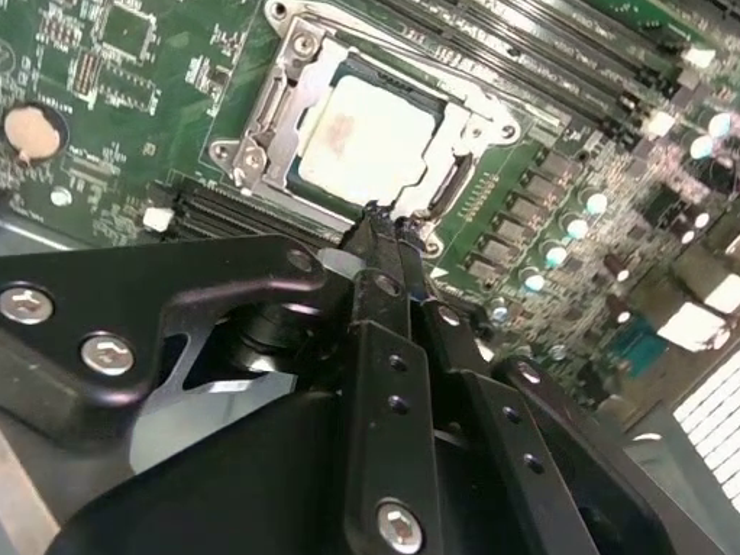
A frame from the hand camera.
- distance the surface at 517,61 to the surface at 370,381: 160 mm.
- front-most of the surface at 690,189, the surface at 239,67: The surface at 239,67.
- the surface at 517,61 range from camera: 204 mm.
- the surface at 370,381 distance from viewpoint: 83 mm.
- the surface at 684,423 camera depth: 239 mm.
